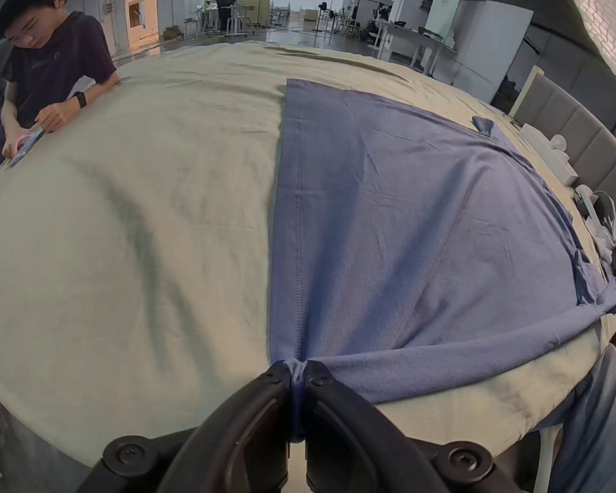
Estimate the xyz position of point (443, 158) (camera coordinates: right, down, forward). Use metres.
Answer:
(0.194, -0.130, 0.287)

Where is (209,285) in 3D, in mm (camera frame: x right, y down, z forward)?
(-63, 25, 139)

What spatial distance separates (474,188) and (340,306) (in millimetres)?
259

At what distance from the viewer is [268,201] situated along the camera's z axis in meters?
0.18

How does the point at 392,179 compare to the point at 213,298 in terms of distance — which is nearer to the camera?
the point at 213,298

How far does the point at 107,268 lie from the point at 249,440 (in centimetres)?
16.1

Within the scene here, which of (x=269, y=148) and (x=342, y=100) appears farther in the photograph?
(x=342, y=100)

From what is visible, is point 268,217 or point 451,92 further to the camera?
point 451,92

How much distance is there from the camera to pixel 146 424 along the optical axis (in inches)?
3.33

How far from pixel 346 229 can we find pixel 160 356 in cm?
15.7

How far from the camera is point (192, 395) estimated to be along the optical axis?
101 mm

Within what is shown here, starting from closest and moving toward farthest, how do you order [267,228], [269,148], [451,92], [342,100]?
[267,228] < [269,148] < [342,100] < [451,92]

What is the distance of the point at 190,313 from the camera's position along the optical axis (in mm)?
127

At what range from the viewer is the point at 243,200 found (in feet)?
0.60

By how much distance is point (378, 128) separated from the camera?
29.6 cm

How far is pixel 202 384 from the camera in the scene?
0.349 feet

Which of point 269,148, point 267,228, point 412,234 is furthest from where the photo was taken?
point 269,148

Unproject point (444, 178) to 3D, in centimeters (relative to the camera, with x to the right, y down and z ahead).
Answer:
(17.1, -8.8, 25.4)

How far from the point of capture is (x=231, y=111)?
0.27 m

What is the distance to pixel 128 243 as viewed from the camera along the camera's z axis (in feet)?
0.48

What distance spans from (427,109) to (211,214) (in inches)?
19.74

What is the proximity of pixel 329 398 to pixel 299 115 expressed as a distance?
31.1 cm

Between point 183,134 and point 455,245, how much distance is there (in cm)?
31.7
